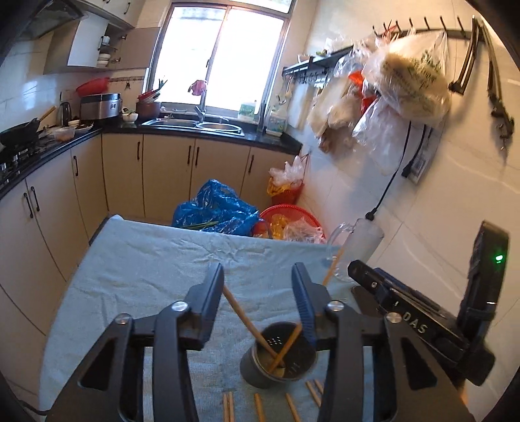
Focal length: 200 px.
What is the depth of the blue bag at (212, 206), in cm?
77.9
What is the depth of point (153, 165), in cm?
120.3
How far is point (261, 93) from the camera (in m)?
1.607
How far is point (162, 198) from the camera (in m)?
1.346
